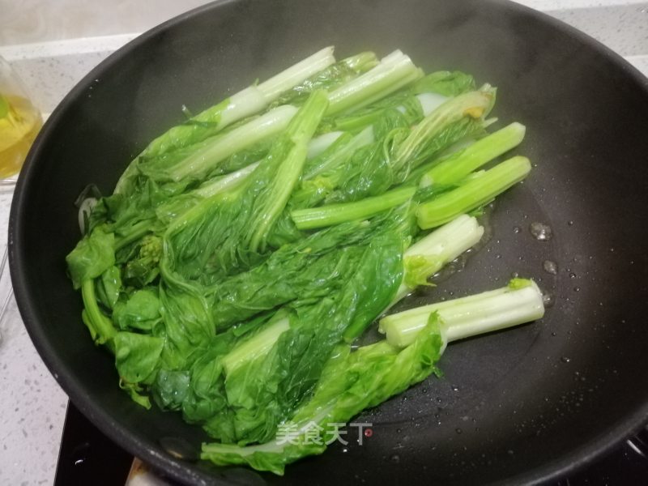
> Work out whether the green leaf seen at (91, 257) or the point at (59, 78) is the more distant one. Reply in plain English.
Between the point at (59, 78) and the green leaf seen at (91, 257), the one that lies farther from the camera is the point at (59, 78).
> need distance the green leaf seen at (91, 257) to the white vegetable stem seen at (469, 314)
(Unit: m) Reply in plain English.
The vector from the green leaf seen at (91, 257) to the white vegetable stem seen at (469, 314) has a length of 0.192 m.
> Quick one: depth of the white vegetable stem seen at (469, 314) (m)? Reply in plain English.
The camera sees the white vegetable stem seen at (469, 314) at a depth of 0.371 m.
> Please report the distance between the lens and the point at (576, 321). (Unit: m) Reply in plain English.
The camera sees the point at (576, 321) at a depth of 0.386 m.
> What's the depth to the point at (637, 344) (m)? Reply in plain English.
From the viewpoint of this photo, the point at (637, 344) is 0.359 m away.
> How far is the point at (59, 78) away from the point at (321, 228) (m)? Reply in plain English.
In the real scene, the point at (59, 78) and the point at (321, 228) are separated by 0.222 m, point to point.
